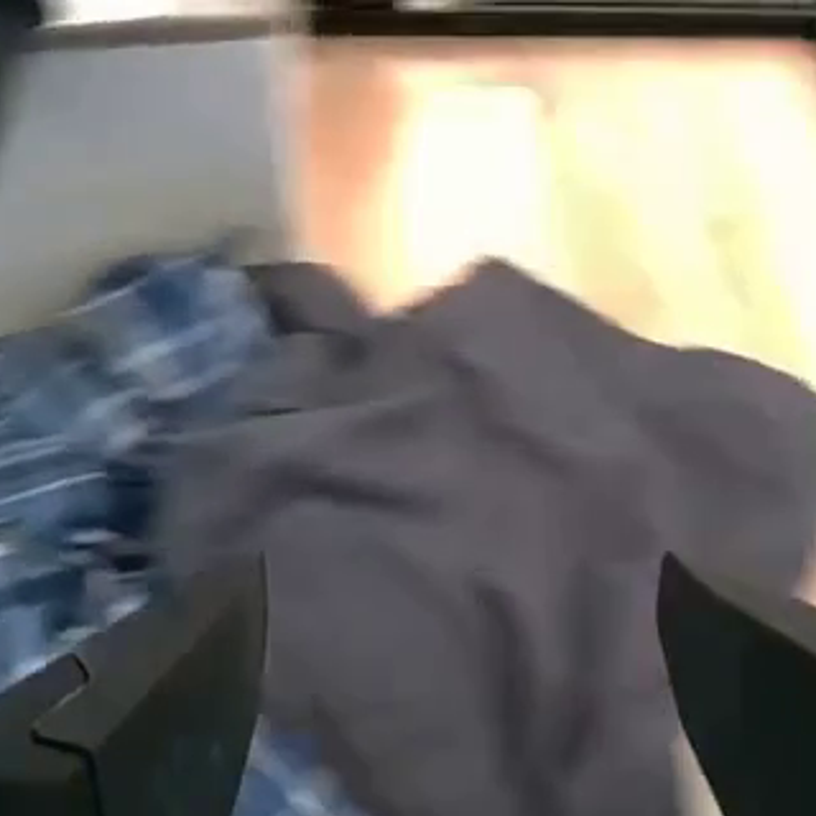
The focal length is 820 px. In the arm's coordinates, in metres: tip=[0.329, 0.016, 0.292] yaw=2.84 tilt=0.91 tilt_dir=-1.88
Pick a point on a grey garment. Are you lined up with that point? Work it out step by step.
Grey garment: at (521, 485)
Spot straight below the gripper: (421, 808)
Error right in the picture: about 0.041 m
Error up in the picture: about 0.118 m
Picture right, in the arm's axes = (cos(yaw), sin(yaw)) = (cos(2.84), sin(2.84)) = (-0.955, 0.297)
Picture up, in the arm's axes = (-sin(yaw), cos(yaw)) = (-0.297, -0.955)
Move = error right * picture right + error up * picture up = 0.041 * (-0.955, 0.297) + 0.118 * (-0.297, -0.955) = (-0.074, -0.101) m
Target = tip + move = (0.329, 0.016) + (-0.074, -0.101) = (0.255, -0.085) m
Distance to move = sqrt((-0.074)^2 + (-0.101)^2) = 0.125 m
Lined up (within 0.02 m)? 0.125 >= 0.02, so no
